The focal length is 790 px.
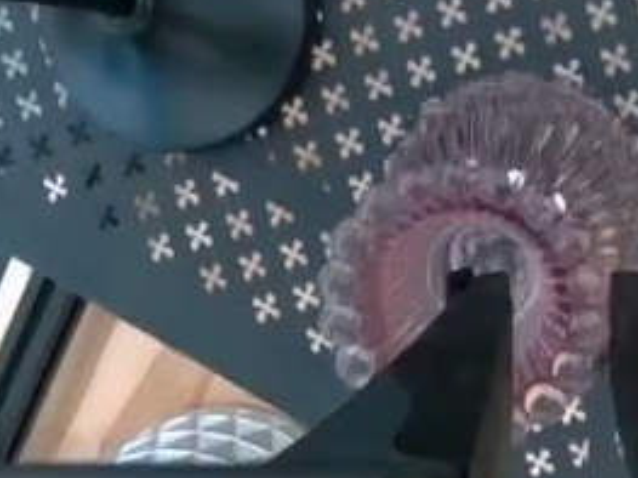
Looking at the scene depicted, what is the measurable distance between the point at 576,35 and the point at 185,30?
0.297 feet

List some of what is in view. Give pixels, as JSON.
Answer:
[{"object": "pink cup", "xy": [486, 219]}]

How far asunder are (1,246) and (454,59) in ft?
0.430

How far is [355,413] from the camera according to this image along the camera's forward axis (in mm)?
69

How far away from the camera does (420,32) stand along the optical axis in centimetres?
18.6

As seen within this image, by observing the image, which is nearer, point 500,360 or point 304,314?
point 500,360

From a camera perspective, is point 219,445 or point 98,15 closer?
point 98,15

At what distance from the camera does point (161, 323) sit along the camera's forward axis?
220 mm

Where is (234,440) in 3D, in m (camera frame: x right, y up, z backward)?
(-0.032, -0.081, -0.339)

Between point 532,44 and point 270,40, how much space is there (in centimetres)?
6.2

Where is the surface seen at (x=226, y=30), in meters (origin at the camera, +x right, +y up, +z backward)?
(-0.021, 0.048, -0.187)

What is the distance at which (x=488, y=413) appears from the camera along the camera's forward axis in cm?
7.2

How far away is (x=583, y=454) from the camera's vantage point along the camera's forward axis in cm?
19.0

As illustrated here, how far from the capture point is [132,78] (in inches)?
7.60

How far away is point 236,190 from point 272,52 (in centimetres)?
3.8

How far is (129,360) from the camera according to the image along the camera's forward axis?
15.19 inches

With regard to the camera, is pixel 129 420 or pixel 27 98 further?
pixel 129 420

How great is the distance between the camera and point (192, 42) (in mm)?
188
